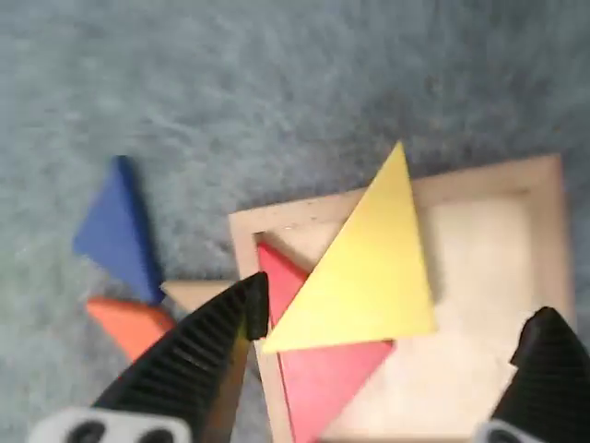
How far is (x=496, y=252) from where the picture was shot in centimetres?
15.4

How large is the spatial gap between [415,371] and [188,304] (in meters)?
0.10

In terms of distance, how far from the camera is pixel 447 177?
147 mm

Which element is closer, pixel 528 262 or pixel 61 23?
pixel 528 262

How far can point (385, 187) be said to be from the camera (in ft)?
0.48

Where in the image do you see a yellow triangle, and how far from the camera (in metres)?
[369, 267], 0.156 metres

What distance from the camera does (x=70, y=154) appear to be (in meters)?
0.19

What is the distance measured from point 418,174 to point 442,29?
51 mm

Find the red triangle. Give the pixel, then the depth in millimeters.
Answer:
(319, 382), 175 millimeters

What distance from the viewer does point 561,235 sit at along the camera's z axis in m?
0.14

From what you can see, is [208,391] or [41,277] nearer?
[208,391]

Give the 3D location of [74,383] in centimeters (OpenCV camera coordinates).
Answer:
(-11.7, 8.2, 21.2)

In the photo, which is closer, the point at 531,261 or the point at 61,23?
the point at 531,261

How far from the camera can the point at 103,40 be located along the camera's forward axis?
0.582ft

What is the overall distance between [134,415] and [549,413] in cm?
7.6

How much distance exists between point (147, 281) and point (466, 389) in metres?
0.14

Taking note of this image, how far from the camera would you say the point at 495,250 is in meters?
0.15

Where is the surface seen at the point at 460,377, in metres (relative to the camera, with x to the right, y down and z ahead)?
(0.062, 0.062, 0.166)

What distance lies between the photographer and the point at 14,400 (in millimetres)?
224
